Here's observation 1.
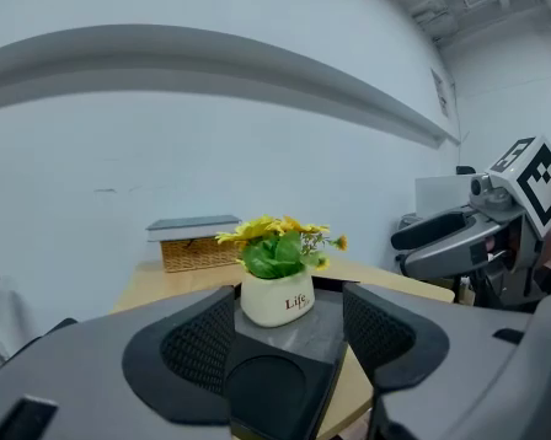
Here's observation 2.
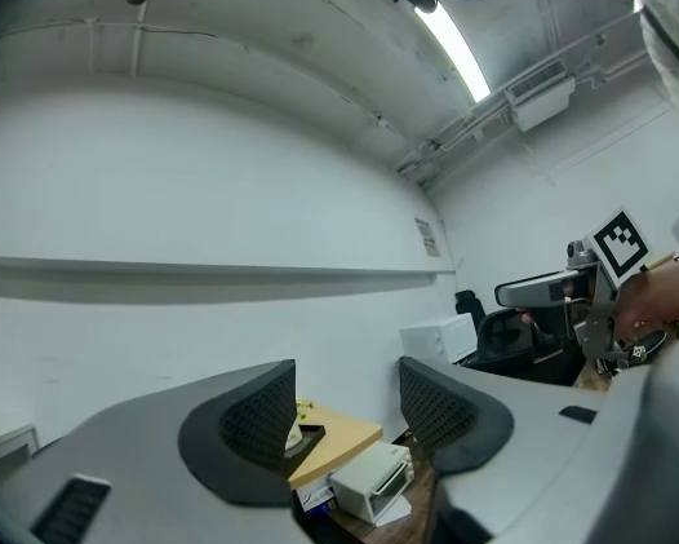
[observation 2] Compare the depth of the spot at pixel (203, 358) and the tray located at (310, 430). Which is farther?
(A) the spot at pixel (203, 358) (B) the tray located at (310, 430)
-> (A) the spot at pixel (203, 358)
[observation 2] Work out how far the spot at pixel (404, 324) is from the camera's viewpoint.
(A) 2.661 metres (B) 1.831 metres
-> (B) 1.831 metres
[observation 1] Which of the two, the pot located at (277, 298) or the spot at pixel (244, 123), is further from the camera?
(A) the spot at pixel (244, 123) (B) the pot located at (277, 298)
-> (A) the spot at pixel (244, 123)
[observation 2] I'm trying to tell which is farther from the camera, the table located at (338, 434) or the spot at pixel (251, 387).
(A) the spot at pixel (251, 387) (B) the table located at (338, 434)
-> (B) the table located at (338, 434)
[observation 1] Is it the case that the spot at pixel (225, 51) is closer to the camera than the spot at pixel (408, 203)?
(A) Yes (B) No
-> (A) Yes
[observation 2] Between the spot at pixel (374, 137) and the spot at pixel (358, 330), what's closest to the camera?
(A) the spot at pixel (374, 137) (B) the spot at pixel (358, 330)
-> (B) the spot at pixel (358, 330)
